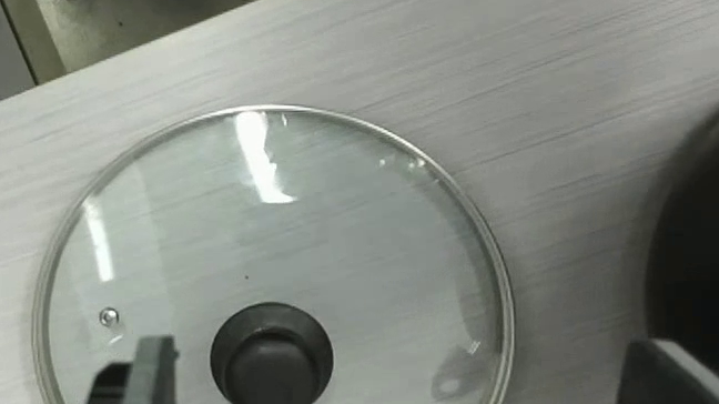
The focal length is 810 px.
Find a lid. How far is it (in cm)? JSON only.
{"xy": [295, 226], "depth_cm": 42.1}
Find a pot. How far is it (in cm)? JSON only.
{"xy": [717, 226], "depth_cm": 32.3}
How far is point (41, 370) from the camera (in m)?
0.445
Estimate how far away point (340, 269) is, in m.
0.426
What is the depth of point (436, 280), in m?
0.425
